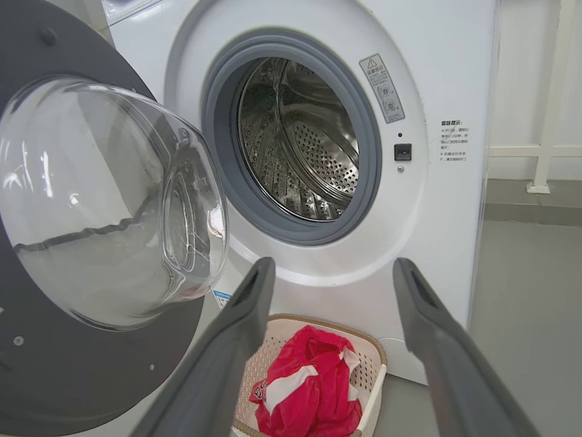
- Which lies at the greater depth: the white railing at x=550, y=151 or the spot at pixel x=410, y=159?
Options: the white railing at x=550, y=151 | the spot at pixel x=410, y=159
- the white railing at x=550, y=151
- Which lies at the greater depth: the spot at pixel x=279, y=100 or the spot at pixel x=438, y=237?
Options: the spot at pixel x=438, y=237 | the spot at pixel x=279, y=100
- the spot at pixel x=279, y=100
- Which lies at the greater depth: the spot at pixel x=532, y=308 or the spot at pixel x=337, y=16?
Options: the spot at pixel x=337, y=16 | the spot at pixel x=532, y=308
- the spot at pixel x=532, y=308
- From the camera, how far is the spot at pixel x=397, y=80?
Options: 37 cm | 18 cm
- 37 cm
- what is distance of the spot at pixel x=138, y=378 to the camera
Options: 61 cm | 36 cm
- 36 cm
